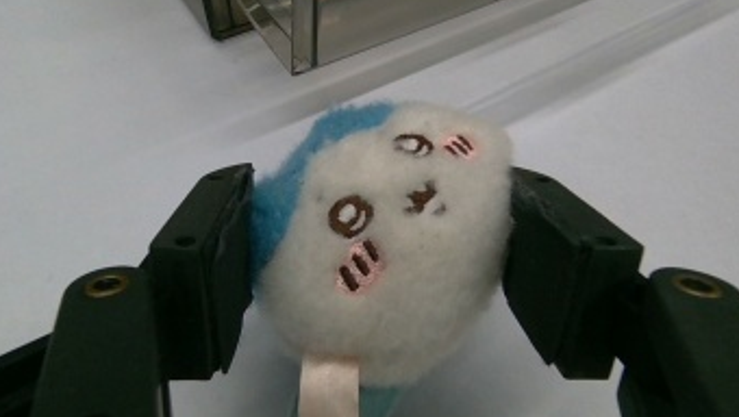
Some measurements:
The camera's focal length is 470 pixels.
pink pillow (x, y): Not in view
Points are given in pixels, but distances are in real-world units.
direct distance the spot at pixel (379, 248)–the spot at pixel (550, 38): 17.2 centimetres
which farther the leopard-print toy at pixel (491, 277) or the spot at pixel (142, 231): Leopard-print toy not visible
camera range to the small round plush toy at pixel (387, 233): 7.5 centimetres
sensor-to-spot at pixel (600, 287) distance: 7.4 centimetres
